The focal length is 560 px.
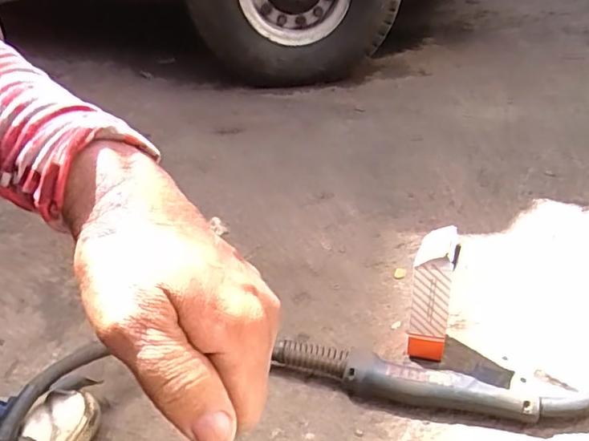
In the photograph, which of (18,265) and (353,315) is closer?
(353,315)

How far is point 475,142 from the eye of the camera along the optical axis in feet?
3.341

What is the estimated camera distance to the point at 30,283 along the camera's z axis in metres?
0.775

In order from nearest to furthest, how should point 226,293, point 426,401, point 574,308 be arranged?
point 226,293 → point 426,401 → point 574,308

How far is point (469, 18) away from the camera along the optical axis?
6.132 ft

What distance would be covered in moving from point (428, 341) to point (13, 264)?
1.985 ft

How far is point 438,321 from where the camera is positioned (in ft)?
1.876

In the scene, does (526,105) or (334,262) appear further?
(526,105)

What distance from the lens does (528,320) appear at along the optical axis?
2.089 ft

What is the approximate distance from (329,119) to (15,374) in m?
0.805

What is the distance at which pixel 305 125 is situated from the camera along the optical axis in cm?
117.0

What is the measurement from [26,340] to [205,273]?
0.550m

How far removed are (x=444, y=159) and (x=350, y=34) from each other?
0.501m

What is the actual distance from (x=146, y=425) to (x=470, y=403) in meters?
0.318

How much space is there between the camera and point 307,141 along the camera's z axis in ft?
3.684

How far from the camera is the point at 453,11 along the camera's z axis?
6.237 feet

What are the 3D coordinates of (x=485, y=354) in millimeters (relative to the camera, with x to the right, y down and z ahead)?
(209, 148, 611)

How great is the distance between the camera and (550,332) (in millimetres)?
615

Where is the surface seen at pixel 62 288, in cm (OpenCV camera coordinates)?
(-31.6, 9.3, 75.9)

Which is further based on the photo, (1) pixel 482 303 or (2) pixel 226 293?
(1) pixel 482 303

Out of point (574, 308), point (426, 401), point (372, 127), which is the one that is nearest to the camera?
point (426, 401)

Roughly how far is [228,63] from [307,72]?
0.756 ft

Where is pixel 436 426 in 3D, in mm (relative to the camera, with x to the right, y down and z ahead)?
(136, 197, 533)
